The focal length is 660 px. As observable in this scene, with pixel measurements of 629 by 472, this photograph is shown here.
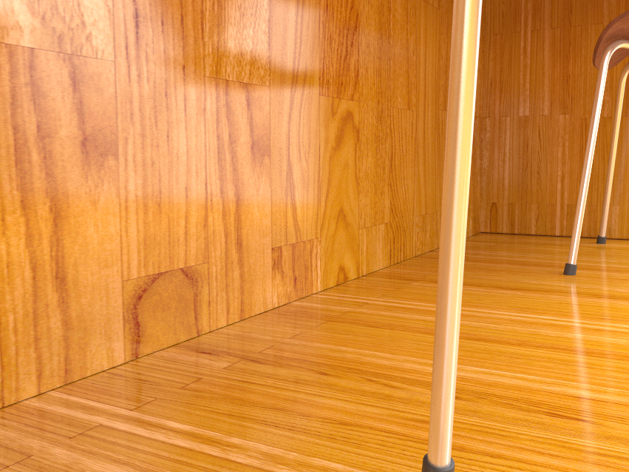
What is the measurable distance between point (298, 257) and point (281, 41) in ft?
0.86

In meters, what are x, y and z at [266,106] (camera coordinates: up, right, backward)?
(0.15, -0.05, -0.74)

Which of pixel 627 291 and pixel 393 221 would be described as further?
pixel 393 221

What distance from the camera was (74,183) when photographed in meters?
0.51

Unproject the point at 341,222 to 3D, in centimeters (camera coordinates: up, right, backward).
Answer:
(2, 4, -92)

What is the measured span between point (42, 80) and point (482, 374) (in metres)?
0.41

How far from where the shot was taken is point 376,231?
1022 mm

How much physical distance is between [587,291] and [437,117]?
496mm

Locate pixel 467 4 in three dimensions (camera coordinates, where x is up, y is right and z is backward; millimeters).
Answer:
(98, 65, -276)

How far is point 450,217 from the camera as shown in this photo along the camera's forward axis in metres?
0.31

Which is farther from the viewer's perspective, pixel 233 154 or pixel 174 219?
pixel 233 154

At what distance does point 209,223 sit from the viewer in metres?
0.66

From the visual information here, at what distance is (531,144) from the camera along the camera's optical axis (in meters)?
1.47

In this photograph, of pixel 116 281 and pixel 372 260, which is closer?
pixel 116 281

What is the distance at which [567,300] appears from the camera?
31.9 inches

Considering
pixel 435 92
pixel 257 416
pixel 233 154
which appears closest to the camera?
pixel 257 416

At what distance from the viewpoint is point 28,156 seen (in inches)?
18.6

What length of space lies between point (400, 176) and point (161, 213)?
0.58m

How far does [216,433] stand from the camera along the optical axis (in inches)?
16.7

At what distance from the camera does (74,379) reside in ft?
1.71

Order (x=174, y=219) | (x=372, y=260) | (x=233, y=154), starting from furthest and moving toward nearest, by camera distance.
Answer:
1. (x=372, y=260)
2. (x=233, y=154)
3. (x=174, y=219)

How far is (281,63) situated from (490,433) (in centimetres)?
49

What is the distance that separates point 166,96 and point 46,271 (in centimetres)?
20
